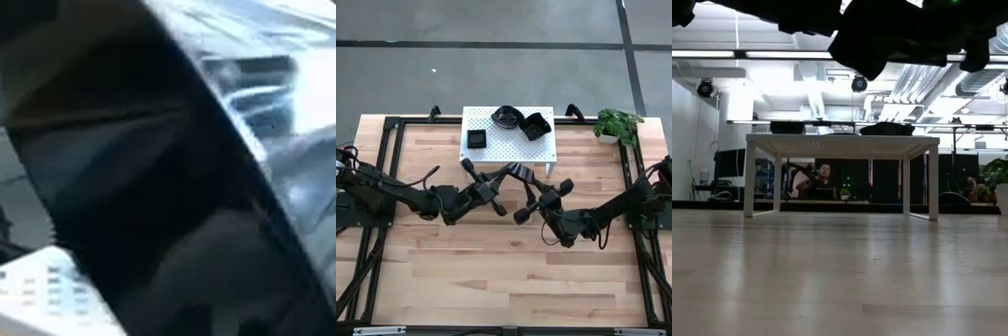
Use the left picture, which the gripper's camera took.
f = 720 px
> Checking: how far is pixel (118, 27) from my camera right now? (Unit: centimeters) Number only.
11.5
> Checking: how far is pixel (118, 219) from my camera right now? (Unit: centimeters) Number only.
12.5
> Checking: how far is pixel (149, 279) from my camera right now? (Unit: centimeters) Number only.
12.3
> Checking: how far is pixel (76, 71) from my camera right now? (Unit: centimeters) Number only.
12.3
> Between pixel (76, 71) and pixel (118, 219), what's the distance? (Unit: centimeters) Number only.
2.6
